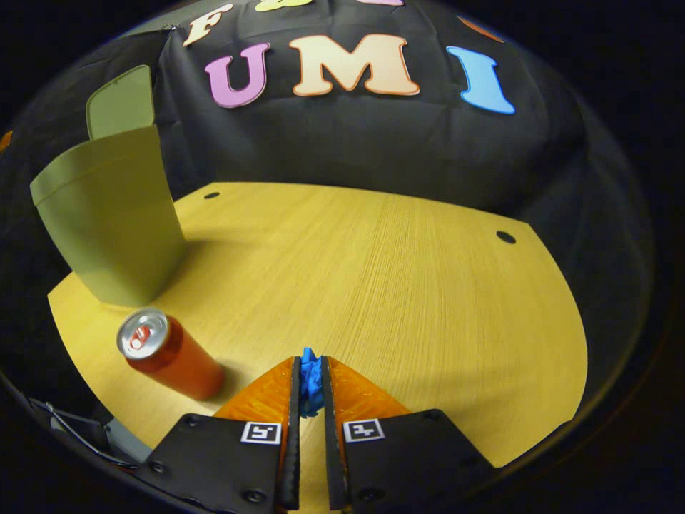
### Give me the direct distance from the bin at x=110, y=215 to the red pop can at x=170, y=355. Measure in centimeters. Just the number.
20.9

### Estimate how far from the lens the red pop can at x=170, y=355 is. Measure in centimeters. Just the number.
11.7

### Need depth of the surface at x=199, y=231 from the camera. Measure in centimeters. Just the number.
44.3

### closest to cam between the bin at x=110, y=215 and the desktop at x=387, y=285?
bin

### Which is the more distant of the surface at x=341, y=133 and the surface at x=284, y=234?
surface at x=341, y=133

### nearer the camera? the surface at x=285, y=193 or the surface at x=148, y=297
surface at x=148, y=297

